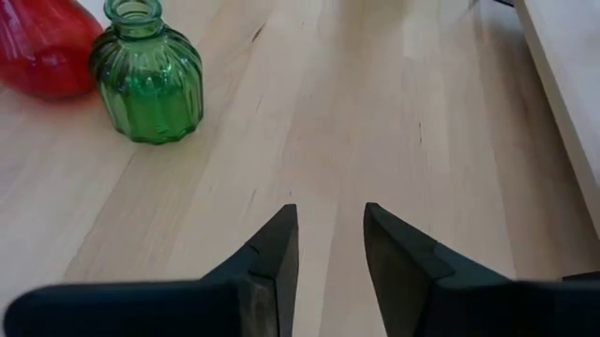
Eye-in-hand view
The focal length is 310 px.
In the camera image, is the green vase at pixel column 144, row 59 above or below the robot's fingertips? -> above
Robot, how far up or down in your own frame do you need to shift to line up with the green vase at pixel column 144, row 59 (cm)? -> 5.4 cm up
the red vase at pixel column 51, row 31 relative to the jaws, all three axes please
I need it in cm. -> 16.0 cm to the left / 6.9 cm up / 10.3 cm forward
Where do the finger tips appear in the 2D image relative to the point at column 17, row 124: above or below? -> below
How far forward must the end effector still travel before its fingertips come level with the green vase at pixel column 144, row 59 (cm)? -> roughly 8.3 cm
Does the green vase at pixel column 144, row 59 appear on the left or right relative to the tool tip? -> left
